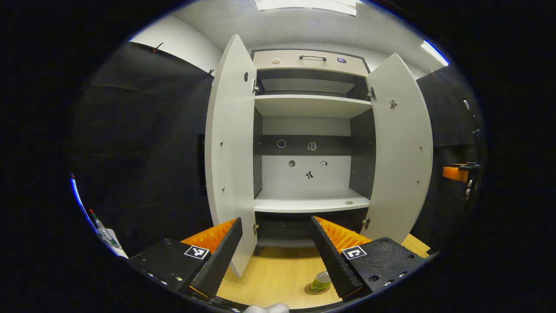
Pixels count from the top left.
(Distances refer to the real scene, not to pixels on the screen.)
**Between the point at (332, 254) and the point at (291, 258), what's the distance? Tell me briefly.**
roughly 0.610 metres

**Order the point at (167, 128) and the point at (332, 254) by distance to the camera: which is closest? Tell me briefly.**
Looks like the point at (332, 254).

**farther from camera: the point at (330, 57) than the point at (291, 258)?**
no

**Is it the case that the point at (207, 140) lies farther from the camera than the point at (359, 201)?**
no

**Depth estimate for the point at (345, 153), please. Answer in a sentence.**
The camera is 0.700 metres from the point at (345, 153).

